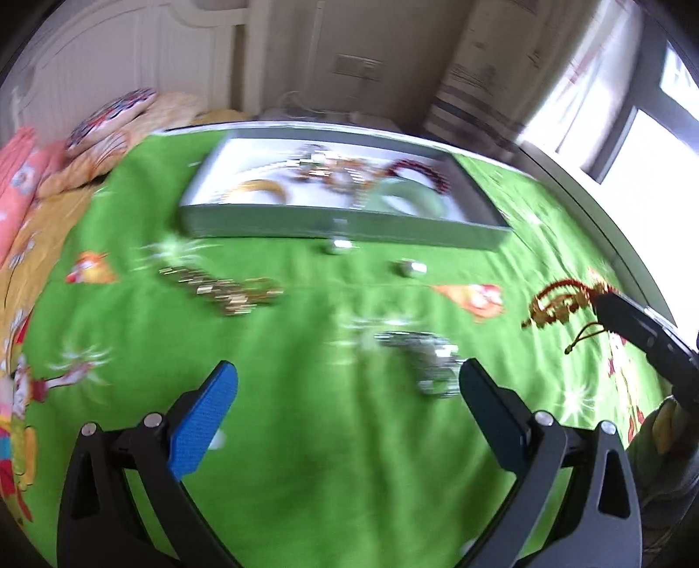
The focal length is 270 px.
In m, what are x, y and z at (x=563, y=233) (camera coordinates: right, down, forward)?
(0.353, -0.090, 0.333)

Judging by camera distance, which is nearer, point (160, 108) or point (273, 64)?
point (160, 108)

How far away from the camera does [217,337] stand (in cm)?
14.4

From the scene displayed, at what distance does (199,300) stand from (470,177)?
313mm

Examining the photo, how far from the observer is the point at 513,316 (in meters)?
0.198

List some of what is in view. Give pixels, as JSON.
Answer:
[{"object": "window", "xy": [646, 130]}, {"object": "gold chain", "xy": [223, 292]}]

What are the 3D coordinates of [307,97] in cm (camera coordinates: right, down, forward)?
(-15.4, -71.6, 82.2)

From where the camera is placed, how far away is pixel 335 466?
114 millimetres

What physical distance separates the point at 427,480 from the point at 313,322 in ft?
0.379

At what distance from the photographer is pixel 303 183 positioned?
25.1 centimetres

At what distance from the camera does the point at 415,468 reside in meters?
0.118

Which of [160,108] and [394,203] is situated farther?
[160,108]

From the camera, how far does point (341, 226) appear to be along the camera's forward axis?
0.201 metres

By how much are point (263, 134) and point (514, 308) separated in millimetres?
331

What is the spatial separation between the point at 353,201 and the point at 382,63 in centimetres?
93.4

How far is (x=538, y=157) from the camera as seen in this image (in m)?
0.493

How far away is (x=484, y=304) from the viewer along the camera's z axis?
0.656ft

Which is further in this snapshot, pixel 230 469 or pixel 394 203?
pixel 394 203
